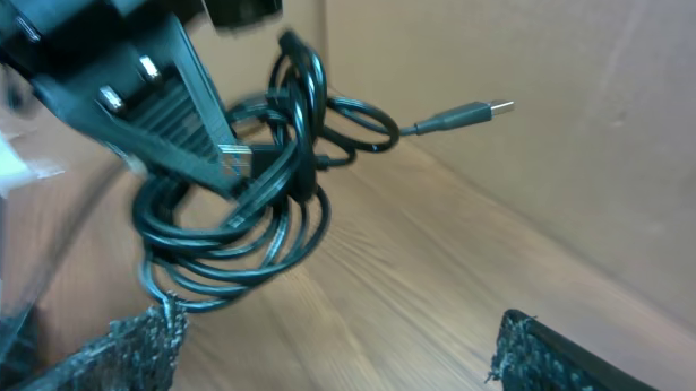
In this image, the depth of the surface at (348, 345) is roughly 49.8 centimetres.
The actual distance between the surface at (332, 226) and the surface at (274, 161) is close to 49.9 centimetres.
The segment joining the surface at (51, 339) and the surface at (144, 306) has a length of 12.5 centimetres.
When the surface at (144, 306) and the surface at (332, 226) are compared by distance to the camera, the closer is the surface at (144, 306).
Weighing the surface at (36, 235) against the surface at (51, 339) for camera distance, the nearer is the surface at (51, 339).
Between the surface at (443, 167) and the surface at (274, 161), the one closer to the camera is the surface at (274, 161).
